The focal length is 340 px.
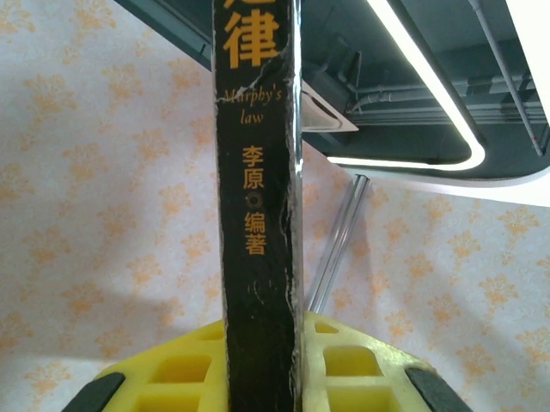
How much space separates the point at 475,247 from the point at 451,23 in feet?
7.726

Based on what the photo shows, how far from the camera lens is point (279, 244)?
0.191 feet

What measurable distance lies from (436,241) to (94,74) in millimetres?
652

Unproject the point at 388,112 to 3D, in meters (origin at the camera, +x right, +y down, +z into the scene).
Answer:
(1.150, -0.923, 3.306)

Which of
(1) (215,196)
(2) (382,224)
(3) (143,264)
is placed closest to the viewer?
(3) (143,264)

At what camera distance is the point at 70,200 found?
1.514 feet

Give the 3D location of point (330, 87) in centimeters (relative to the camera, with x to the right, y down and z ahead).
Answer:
(56.8, -114.3, 321.6)

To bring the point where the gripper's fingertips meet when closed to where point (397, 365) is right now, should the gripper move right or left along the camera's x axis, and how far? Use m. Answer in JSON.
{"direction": "right", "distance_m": 0.023}

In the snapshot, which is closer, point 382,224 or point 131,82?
point 131,82

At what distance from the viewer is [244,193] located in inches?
2.30

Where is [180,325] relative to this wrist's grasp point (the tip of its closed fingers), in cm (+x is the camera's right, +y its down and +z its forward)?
(-16.3, 18.0, 51.3)

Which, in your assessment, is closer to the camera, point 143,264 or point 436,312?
point 143,264

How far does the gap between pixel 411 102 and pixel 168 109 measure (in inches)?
119.44

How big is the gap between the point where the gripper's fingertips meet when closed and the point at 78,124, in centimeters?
46.5

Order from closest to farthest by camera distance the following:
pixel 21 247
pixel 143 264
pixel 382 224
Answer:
pixel 21 247
pixel 143 264
pixel 382 224

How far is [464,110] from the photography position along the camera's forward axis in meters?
2.397

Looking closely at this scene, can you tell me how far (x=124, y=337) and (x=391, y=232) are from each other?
1.838 ft

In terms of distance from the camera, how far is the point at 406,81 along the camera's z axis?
2.948 meters

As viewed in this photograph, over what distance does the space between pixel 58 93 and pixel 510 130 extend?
3.316 m

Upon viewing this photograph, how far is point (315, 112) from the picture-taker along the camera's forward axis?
3.298m

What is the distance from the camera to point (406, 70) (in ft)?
9.786

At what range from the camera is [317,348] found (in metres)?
0.071

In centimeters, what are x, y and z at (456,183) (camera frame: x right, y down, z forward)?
(166.1, -21.1, 300.1)

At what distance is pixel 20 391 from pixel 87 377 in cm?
8.3

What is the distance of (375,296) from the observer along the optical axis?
0.717 m

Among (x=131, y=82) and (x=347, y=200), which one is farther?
(x=347, y=200)

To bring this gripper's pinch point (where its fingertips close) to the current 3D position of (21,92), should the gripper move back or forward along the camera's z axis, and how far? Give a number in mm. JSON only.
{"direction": "forward", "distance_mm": 314}
